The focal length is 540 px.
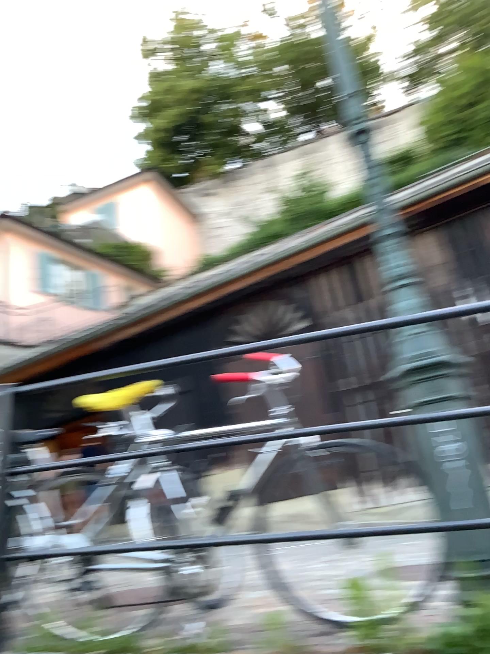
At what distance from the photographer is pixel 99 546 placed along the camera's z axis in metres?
2.05

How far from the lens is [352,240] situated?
2.20 m

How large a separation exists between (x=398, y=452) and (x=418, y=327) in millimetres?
433

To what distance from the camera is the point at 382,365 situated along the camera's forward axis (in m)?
1.89

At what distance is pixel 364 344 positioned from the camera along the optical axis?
190 cm

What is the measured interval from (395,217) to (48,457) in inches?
62.4

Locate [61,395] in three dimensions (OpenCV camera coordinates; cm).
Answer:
(-70, 29, 208)

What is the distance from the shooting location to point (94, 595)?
9.46 ft

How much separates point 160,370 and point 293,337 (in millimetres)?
490

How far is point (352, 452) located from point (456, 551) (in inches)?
17.2

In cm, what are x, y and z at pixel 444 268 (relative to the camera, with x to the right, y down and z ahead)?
(70, -18, 190)

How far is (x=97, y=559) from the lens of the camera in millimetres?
2107

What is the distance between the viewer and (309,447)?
1.89 m

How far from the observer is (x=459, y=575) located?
1663mm

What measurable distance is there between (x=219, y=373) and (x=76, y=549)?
956 mm

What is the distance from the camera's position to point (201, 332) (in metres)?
2.09

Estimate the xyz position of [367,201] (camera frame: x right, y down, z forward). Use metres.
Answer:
(0.50, -0.48, 2.20)
